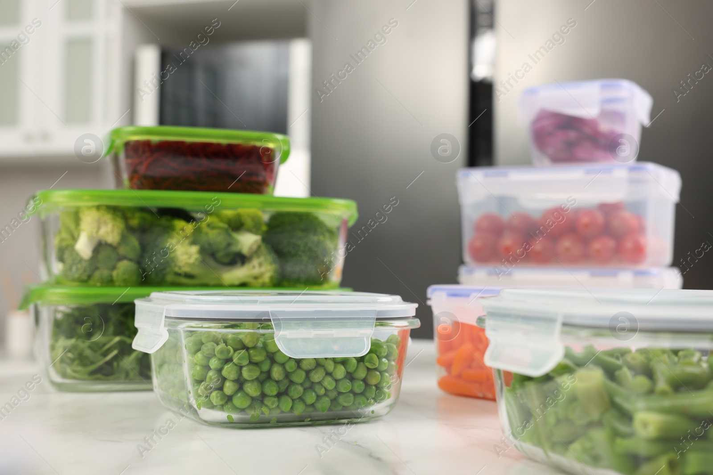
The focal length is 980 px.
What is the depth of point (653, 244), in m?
0.816
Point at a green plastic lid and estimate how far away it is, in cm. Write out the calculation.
Position in the image: (106, 295)
Endpoints: (23, 298), (349, 289)
Apparent size = √((349 − 23)² + (298 − 289)²) = 326 px
Actual size ≈ 21.8 cm
Distance from the camera = focal length × actual size ÷ apparent size = 980 × 21.8 ÷ 326 = 65.5 cm
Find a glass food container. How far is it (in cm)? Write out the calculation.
Position in the image: (192, 238)
Endpoints: (43, 235), (343, 241)
Apparent size = √((343 − 43)² + (241 − 235)²) = 300 px
Actual size ≈ 20.5 cm
Distance from the camera = focal length × actual size ÷ apparent size = 980 × 20.5 ÷ 300 = 67.0 cm
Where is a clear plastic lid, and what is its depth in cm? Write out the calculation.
Position in the image: (280, 311)
Endpoints: (136, 313), (416, 320)
Apparent size = √((416 − 136)² + (320 − 313)²) = 280 px
Actual size ≈ 15.8 cm
Distance from the camera = focal length × actual size ÷ apparent size = 980 × 15.8 ÷ 280 = 55.3 cm
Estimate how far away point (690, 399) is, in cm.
45.3
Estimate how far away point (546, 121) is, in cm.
85.0
